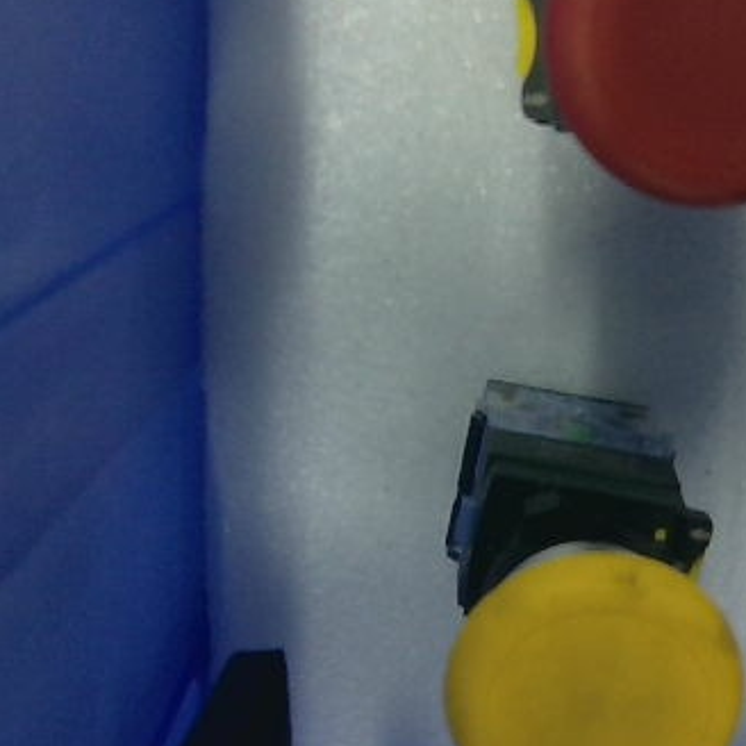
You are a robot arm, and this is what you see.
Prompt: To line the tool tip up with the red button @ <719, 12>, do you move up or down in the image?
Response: up

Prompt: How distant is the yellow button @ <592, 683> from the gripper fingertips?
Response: 3.2 cm

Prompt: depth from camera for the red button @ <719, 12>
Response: 11.1 cm

